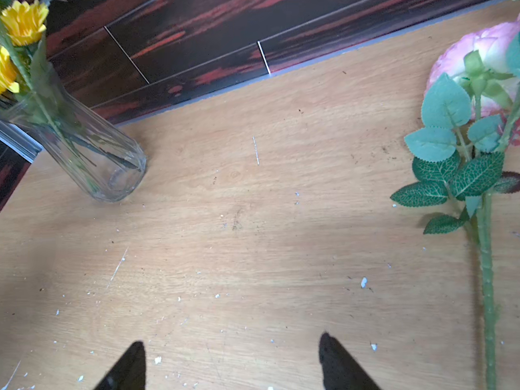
Determine if the end effector, advanced 95 millimeters along its pointing direction, would still be short of the pink rose at (x=490, y=41). Return JSON.
=> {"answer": true}
Determine if the end effector, advanced 190 millimeters along its pointing direction, would still be short of the vase at (x=100, y=156). Return JSON.
=> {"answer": true}
Determine if the end effector, advanced 60 millimeters along its pointing direction, would still be short of the long green stem at (x=484, y=211). Return JSON.
=> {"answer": true}
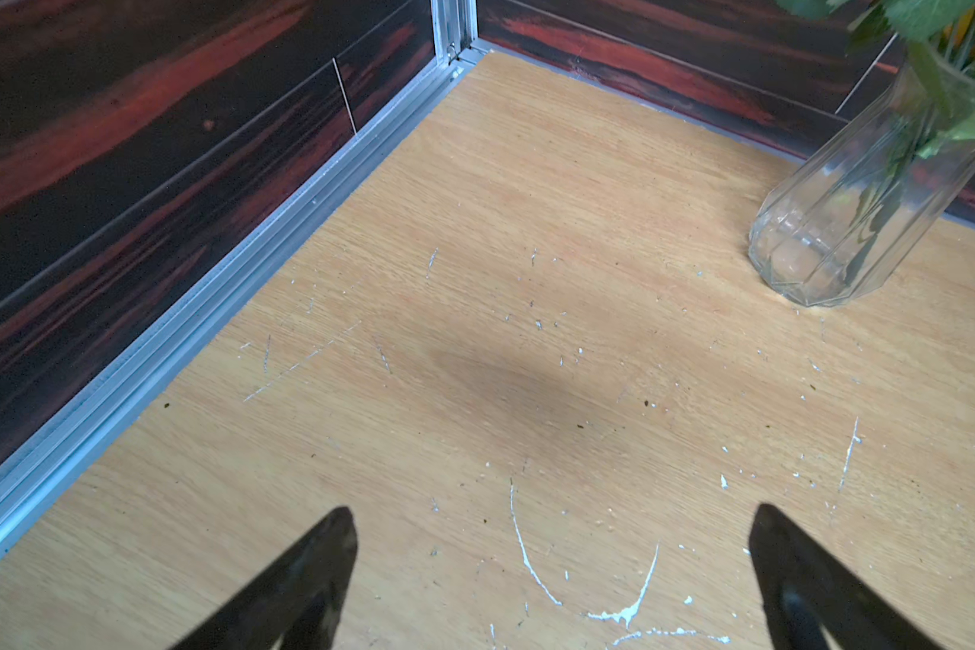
Determine if the end effector, advanced 97 millimeters along its pointing direction, would still be short of the vase at (x=841, y=221). Return JSON.
=> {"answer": true}
